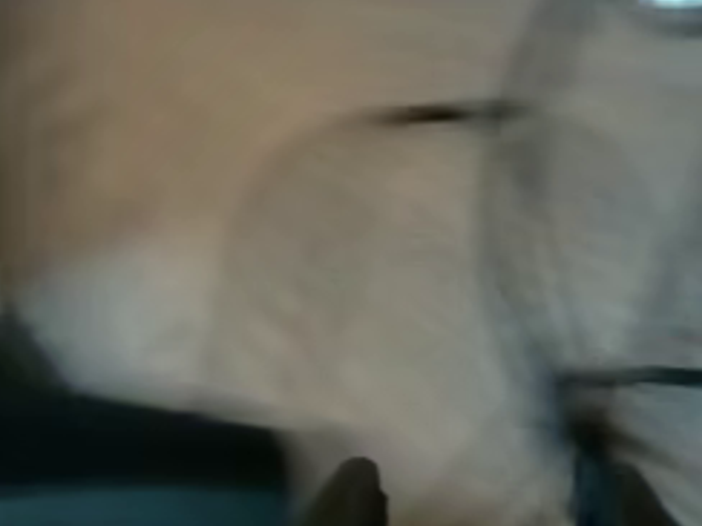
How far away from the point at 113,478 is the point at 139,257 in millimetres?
448

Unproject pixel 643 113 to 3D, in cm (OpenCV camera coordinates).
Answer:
(7.0, -3.6, 21.4)

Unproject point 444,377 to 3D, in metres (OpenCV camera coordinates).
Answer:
(0.032, 0.038, 0.313)

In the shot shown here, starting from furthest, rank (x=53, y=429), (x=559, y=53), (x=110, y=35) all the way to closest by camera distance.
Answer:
(x=110, y=35), (x=559, y=53), (x=53, y=429)

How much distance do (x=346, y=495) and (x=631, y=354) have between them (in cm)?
16.4

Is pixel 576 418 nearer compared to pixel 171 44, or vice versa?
pixel 576 418

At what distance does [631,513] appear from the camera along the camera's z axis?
3.10 inches

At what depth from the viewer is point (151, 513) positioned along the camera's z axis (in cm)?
15.4

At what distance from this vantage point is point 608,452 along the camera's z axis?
0.247 meters

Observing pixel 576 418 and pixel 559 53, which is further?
pixel 576 418

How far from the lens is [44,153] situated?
779 mm

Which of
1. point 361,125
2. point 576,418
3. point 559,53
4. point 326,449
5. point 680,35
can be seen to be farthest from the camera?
point 326,449

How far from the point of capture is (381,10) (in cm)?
30.8

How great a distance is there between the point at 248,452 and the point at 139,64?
1.351ft

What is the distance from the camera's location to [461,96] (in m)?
0.277

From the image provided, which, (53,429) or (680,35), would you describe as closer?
(53,429)

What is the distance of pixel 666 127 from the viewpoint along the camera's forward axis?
0.209 m

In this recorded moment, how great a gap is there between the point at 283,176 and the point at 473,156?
0.135m

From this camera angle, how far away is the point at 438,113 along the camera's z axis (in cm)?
28.9

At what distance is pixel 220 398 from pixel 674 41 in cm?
35.5

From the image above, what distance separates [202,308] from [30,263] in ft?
1.358

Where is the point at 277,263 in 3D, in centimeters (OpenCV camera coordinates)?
(-3.0, -0.1, 41.4)

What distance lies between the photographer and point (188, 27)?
46.3 cm
